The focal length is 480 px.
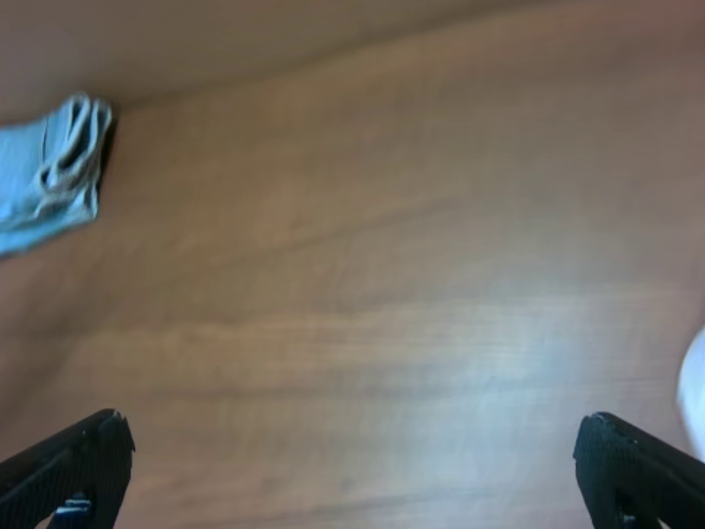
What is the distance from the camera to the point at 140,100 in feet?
2.474

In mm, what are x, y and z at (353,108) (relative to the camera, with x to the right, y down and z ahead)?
(1, -199, 606)

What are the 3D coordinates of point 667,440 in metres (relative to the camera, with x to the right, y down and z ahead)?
(0.244, 0.136, 0.365)

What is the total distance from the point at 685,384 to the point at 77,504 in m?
0.429

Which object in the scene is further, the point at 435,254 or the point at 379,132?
the point at 379,132

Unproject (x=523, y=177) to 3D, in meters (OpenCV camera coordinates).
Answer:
(0.177, -0.090, 0.492)

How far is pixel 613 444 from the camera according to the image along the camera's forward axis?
0.082 metres

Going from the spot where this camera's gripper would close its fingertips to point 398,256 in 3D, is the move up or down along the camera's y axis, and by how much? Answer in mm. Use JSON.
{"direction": "up", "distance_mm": 43}

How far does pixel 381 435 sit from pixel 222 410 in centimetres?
17.6

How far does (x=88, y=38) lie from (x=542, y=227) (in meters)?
0.624

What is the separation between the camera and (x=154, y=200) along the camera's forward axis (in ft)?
2.176

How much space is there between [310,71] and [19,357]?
0.553 metres

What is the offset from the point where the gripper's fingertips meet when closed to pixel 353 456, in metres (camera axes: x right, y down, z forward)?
(0.001, 0.143, 0.346)

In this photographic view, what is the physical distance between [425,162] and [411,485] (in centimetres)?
33.3

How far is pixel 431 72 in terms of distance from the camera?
58.6cm

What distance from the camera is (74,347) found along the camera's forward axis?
607mm

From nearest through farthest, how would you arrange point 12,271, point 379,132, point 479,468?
point 479,468, point 379,132, point 12,271

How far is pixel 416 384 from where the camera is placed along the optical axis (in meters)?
0.447

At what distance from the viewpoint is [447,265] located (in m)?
0.482

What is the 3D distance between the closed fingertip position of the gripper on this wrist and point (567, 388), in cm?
36.5

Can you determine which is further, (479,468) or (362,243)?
(362,243)

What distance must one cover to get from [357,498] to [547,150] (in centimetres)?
38.9

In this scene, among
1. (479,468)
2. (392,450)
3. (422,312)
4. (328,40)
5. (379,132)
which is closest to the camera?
(479,468)

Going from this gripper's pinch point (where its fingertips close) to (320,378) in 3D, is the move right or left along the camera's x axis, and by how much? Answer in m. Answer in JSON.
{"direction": "left", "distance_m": 0.032}

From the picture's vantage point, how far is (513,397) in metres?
0.414

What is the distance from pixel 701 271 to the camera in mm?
402

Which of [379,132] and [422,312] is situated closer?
[422,312]
